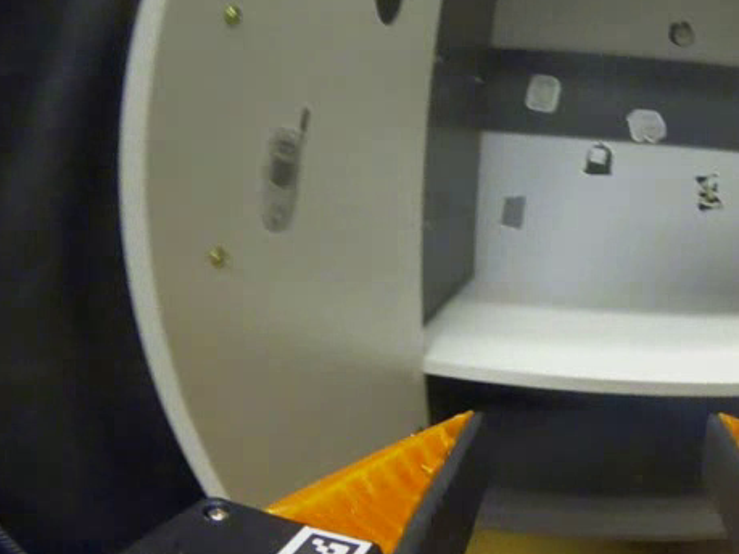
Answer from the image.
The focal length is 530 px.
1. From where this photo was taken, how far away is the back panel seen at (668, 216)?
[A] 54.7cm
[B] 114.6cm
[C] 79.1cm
A
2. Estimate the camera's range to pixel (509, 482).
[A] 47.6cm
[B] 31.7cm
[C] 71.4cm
A
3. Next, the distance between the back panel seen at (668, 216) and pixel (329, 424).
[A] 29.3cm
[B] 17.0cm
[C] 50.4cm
C
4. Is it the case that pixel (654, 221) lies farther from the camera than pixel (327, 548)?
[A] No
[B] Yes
B
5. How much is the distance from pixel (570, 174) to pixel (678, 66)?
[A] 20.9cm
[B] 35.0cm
A
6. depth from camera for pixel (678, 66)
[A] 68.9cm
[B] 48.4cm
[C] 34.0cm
B
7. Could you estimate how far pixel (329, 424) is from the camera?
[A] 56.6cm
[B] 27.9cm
B
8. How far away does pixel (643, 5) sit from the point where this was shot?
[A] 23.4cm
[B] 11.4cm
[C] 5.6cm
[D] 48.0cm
D
